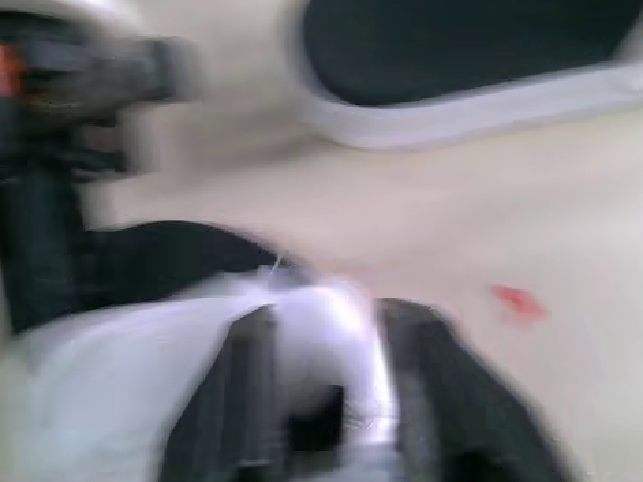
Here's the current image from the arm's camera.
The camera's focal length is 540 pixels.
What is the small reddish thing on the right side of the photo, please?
A small red mark or scrap

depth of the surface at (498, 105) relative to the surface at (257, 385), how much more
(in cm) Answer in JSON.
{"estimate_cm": 12.9}

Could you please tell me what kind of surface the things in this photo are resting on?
A plain, pale cream surface

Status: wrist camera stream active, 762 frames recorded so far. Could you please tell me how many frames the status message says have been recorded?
The status message says 762 frames have been recorded.

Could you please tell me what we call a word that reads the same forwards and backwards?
A palindrome

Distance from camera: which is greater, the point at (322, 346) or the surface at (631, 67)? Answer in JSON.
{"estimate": "surface at (631, 67)"}

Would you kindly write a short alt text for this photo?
A blurry close-up of dark gripper fingers over a pale surface, with white material and black objects nearby.

